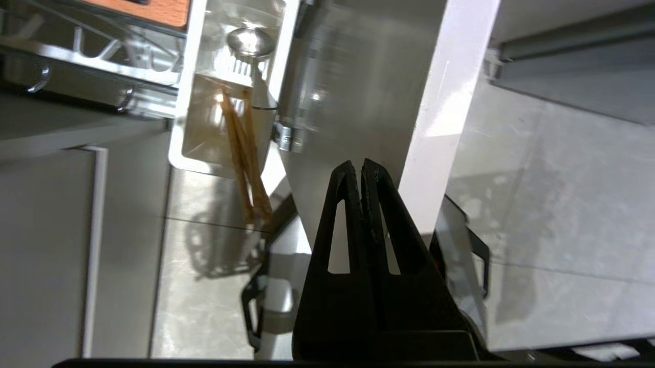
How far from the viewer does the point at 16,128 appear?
13.34 inches

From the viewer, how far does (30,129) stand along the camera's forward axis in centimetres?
34.7

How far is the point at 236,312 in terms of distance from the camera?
1025 mm
